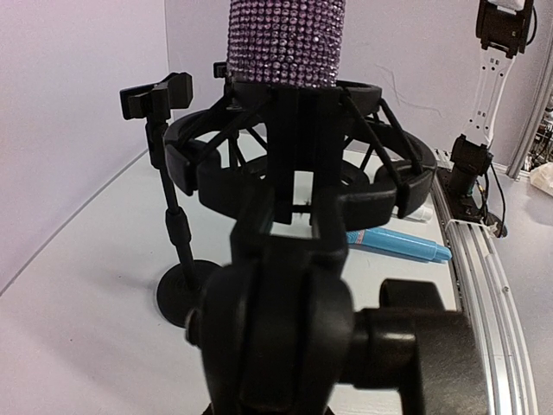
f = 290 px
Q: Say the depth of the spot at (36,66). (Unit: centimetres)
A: 36.7 centimetres
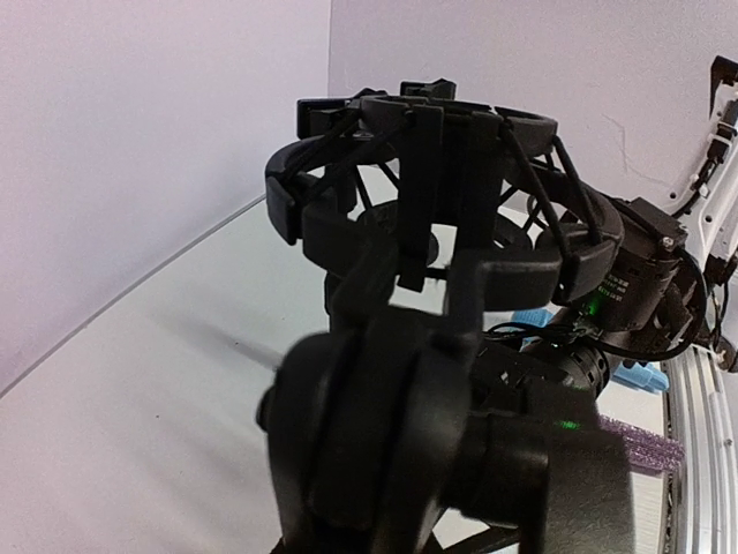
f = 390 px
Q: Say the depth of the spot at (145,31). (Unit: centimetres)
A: 39.1 centimetres
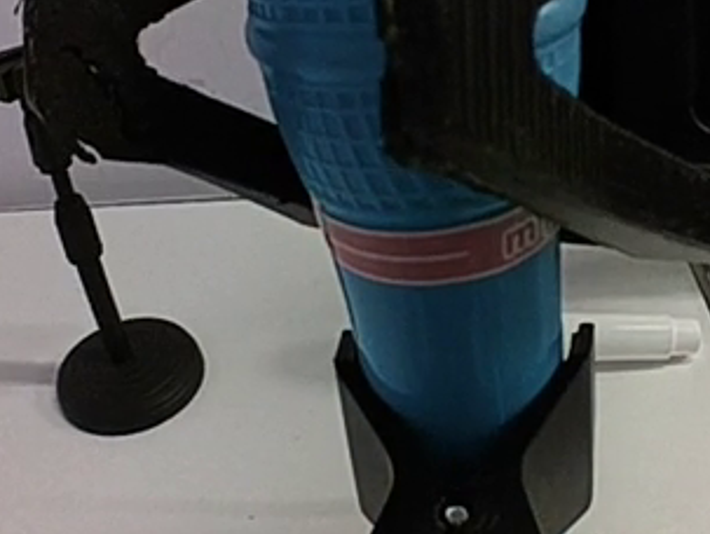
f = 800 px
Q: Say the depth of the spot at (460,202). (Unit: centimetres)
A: 9.7 centimetres
